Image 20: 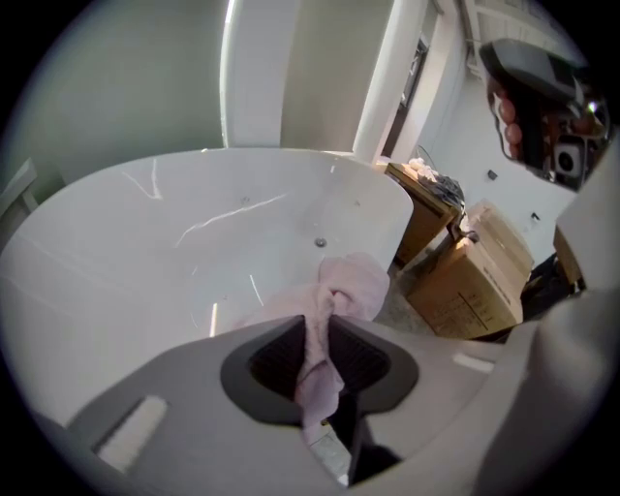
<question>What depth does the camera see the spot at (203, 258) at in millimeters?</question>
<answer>474</answer>
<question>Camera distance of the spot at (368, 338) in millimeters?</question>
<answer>65</answer>
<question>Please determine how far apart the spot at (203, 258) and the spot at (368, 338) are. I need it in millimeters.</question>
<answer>601</answer>
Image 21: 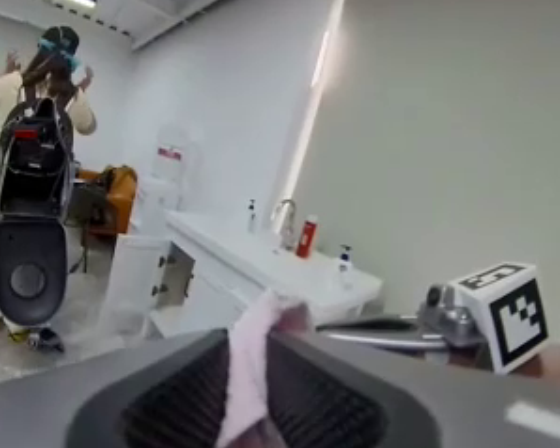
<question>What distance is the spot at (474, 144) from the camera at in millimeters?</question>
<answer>1107</answer>
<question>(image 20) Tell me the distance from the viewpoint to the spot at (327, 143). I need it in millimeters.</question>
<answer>904</answer>
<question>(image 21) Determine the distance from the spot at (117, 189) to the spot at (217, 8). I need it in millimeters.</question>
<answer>2211</answer>
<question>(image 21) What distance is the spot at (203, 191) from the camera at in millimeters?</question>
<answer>2088</answer>
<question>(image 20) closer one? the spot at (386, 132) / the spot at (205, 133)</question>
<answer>spot at (205, 133)</answer>
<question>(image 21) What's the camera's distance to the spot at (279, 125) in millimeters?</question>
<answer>1659</answer>
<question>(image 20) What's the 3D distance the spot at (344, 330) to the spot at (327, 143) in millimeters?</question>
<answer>1146</answer>
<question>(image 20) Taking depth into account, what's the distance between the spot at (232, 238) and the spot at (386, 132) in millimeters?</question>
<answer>1265</answer>
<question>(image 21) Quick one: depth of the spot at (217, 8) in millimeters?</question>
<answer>2303</answer>
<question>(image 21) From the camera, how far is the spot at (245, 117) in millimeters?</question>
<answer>1862</answer>
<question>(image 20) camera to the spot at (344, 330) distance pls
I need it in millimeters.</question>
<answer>81</answer>
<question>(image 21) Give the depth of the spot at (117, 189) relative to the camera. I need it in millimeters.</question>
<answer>2763</answer>
